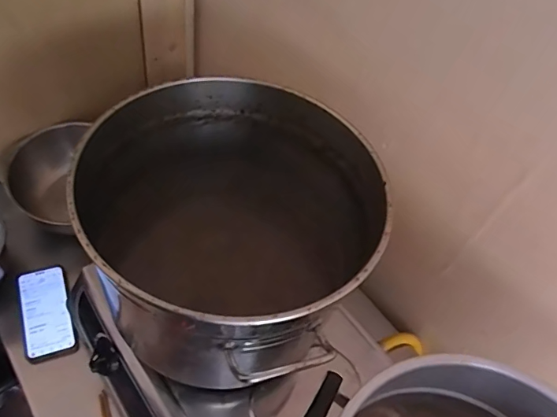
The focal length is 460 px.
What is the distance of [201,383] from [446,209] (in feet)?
1.344

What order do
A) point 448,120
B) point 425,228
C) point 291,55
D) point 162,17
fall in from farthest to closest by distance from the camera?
point 162,17
point 291,55
point 425,228
point 448,120

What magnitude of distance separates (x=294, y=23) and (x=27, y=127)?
60.1 cm

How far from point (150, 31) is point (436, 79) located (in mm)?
559

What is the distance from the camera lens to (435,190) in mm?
664

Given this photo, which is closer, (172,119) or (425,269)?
(172,119)

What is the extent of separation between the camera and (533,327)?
26.45 inches

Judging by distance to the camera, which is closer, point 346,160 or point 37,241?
point 346,160

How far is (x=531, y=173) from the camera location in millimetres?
555

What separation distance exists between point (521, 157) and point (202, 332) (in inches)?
17.35

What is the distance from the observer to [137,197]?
667 millimetres

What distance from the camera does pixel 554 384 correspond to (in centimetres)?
66.1

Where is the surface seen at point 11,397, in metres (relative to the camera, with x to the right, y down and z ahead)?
(-0.741, 0.526, 1.186)

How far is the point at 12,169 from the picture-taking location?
0.826 metres

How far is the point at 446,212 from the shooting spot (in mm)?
664

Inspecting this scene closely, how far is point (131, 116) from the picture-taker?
60.0 cm

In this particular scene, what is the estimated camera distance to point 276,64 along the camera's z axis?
2.719 feet

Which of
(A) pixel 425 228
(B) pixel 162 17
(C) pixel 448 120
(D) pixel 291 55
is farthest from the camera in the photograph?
(B) pixel 162 17

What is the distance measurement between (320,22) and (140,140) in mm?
328

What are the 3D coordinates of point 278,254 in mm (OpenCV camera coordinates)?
(-1, 66, 658)

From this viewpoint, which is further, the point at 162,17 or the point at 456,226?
the point at 162,17

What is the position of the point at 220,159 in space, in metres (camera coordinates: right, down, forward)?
(-0.087, -0.073, 0.683)

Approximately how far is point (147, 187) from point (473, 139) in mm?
442
